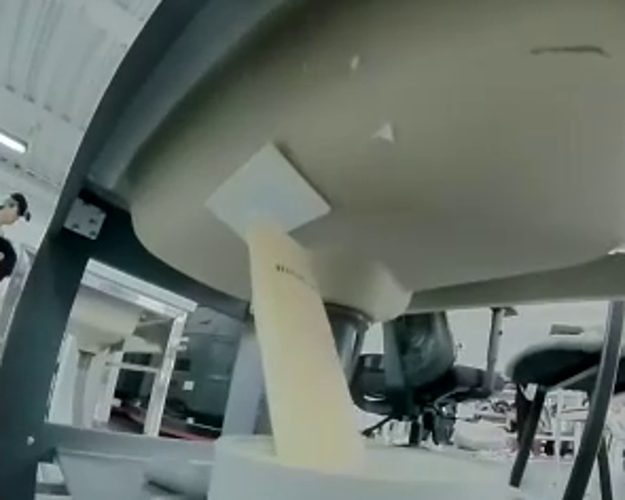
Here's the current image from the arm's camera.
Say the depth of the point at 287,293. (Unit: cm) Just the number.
13.8

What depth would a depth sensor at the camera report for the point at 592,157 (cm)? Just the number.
12.7

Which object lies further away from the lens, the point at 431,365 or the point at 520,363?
point at 431,365

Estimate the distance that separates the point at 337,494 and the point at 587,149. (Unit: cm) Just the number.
17.8

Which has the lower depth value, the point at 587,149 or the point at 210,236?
point at 587,149

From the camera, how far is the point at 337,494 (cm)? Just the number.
5.2

